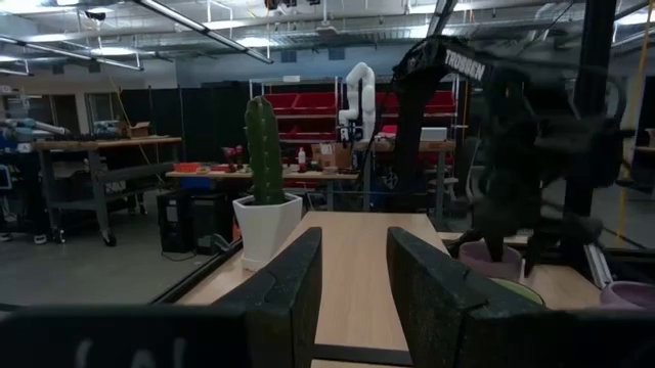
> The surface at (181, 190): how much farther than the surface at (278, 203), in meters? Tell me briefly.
About 2.72 m further away.
